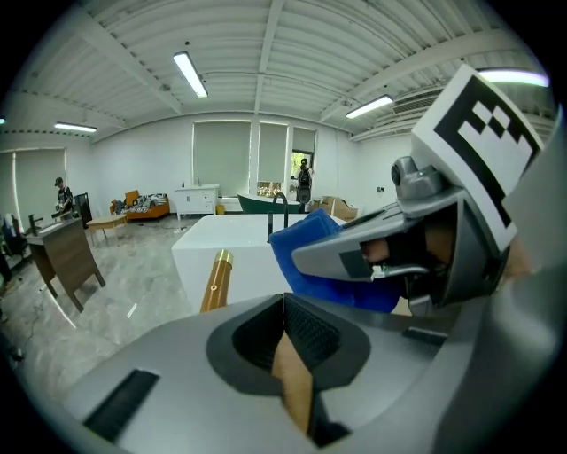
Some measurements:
Q: Which is further into the scene, the spot at (315, 280) or the spot at (309, 129)?
A: The spot at (309, 129).
Q: i need the depth for the spot at (305, 165)
A: Roughly 3.32 meters.
Q: In three-dimensional space, how far apart are the spot at (286, 165) and the spot at (315, 280)?
A: Roughly 3.96 meters.
Q: Which lies at a shorter distance from the camera: the spot at (189, 252) or the spot at (239, 133)?
A: The spot at (189, 252).
Q: In this picture, how far from the camera is the spot at (286, 165)?
A: Roughly 3.61 meters.
Q: How far into the scene is the spot at (384, 299), counting from the camera?
A: Roughly 0.09 meters.
